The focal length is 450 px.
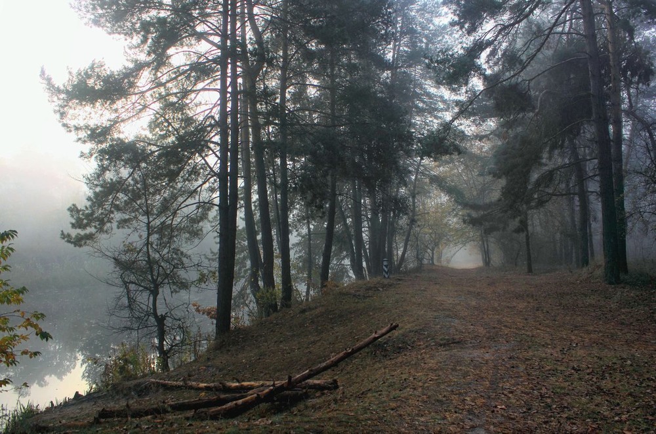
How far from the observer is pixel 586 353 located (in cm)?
619

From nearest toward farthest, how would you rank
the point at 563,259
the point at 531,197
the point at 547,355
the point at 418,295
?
the point at 547,355
the point at 418,295
the point at 531,197
the point at 563,259

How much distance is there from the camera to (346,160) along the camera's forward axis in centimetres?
1320

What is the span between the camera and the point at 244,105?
1413cm

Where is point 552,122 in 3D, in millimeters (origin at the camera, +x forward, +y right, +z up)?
(15023, 7528, 3163)

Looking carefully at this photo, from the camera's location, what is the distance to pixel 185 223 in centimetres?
1355

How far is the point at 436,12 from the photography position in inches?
880

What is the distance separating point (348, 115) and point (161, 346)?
8.81 metres

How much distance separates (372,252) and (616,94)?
1455 cm

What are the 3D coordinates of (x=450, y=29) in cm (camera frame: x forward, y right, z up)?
(2197, 601, 924)

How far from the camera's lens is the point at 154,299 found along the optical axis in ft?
41.8

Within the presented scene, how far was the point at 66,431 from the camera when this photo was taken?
582 cm

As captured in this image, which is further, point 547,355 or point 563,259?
point 563,259

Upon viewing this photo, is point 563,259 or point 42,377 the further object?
point 563,259

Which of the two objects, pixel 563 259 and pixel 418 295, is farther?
pixel 563 259

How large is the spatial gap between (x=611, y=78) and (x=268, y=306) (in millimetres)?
12376

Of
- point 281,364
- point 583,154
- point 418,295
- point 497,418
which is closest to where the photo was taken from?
point 497,418

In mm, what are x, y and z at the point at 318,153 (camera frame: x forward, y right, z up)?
(11992, -255, 1698)

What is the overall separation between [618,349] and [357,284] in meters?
9.41

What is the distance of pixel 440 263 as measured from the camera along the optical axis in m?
56.1

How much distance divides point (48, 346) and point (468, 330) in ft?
72.7

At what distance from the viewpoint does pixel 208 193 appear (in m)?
15.3

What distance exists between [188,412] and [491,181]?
21399mm
